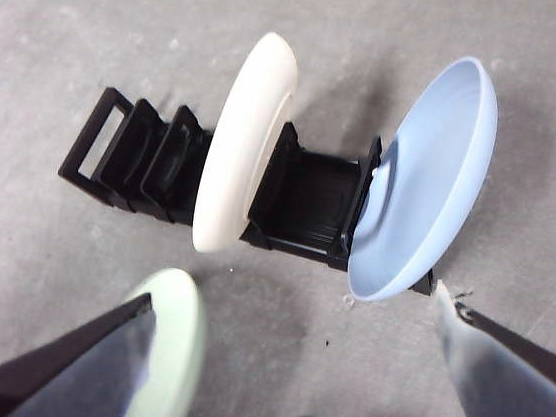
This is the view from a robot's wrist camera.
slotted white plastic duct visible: No.
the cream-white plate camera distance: 31.5 cm.
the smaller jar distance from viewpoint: Not found.
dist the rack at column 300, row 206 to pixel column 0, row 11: 71.5 cm.
